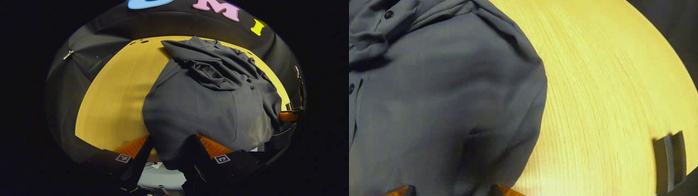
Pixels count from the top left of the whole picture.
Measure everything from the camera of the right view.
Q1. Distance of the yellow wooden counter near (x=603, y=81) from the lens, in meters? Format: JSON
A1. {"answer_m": 0.21}

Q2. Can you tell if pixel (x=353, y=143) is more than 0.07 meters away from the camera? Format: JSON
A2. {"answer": true}

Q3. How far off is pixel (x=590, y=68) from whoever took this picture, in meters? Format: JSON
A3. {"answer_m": 0.22}

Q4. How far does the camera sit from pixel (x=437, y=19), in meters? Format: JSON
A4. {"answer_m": 0.23}

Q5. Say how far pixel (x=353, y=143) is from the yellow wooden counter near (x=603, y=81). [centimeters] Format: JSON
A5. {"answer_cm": 28}

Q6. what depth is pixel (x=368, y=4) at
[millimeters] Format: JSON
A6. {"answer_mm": 147}

